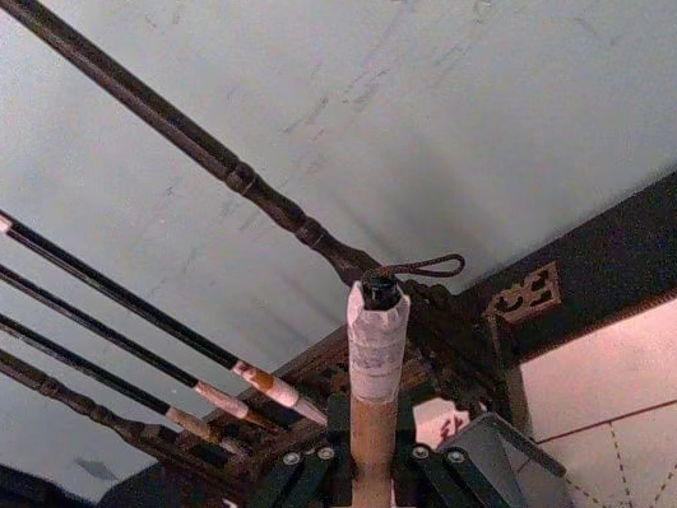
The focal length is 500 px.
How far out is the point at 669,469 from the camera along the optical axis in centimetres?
20.9

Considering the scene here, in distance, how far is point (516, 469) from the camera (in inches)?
7.86

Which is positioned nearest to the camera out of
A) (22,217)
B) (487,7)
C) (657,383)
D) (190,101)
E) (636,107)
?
(657,383)

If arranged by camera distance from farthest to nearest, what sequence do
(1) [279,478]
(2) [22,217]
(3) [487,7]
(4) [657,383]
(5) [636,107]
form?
(2) [22,217] > (5) [636,107] > (3) [487,7] > (4) [657,383] > (1) [279,478]

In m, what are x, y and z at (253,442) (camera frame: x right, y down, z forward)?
(-0.062, 0.137, 0.365)

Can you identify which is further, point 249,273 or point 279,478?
point 249,273

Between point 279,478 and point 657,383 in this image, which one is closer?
point 279,478

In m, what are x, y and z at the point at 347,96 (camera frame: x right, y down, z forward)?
(0.006, -0.098, 0.310)

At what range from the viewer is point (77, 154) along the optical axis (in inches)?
14.71

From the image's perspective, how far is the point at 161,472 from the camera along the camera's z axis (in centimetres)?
69.8

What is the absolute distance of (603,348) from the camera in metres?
0.27

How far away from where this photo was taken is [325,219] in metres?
0.38

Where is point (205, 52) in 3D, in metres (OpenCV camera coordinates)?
(-0.081, -0.123, 0.304)

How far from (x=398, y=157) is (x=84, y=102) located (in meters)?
0.22

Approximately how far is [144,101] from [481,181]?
22.0 centimetres

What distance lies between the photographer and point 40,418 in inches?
27.94

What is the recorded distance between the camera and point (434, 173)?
338 mm

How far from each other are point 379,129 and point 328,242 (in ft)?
0.38

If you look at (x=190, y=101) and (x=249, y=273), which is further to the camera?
(x=249, y=273)

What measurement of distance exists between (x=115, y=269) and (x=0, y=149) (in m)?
0.13

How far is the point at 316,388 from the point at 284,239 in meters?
0.13

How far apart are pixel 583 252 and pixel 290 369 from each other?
20.2 centimetres

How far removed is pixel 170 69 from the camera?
1.033 feet
